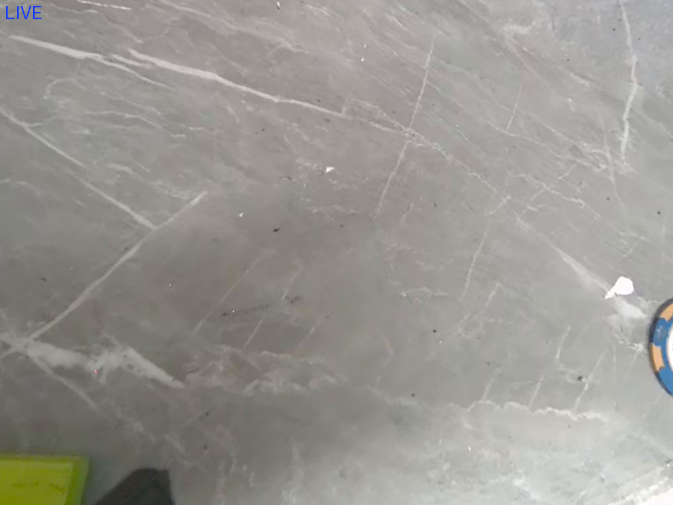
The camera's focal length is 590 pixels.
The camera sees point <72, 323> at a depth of 9 inches.
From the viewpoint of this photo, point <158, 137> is 9 inches away.
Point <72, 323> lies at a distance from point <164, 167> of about 2 inches.
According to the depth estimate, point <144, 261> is 9 inches from the camera.
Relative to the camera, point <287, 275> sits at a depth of 9 inches.
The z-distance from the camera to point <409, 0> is 10 inches.
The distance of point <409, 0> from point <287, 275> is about 5 inches.
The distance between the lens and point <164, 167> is 9 inches.
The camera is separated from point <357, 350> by 9 inches.
